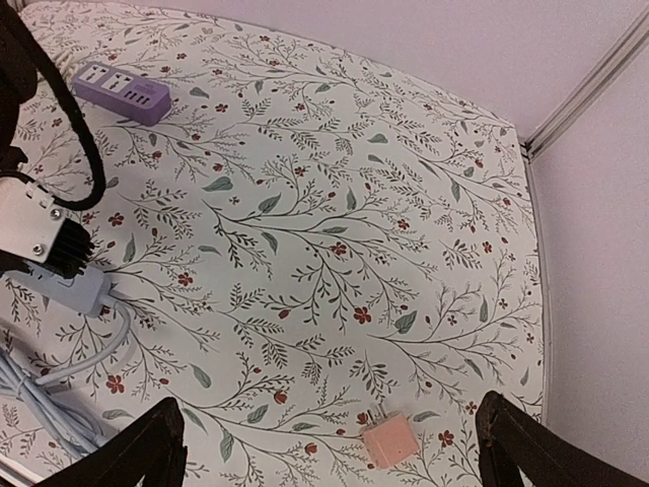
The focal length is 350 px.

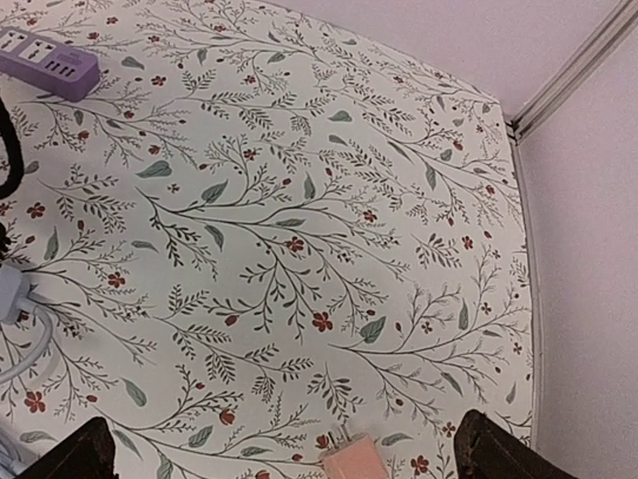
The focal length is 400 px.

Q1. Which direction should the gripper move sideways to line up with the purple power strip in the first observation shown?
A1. Left.

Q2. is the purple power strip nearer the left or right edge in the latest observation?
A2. Left.

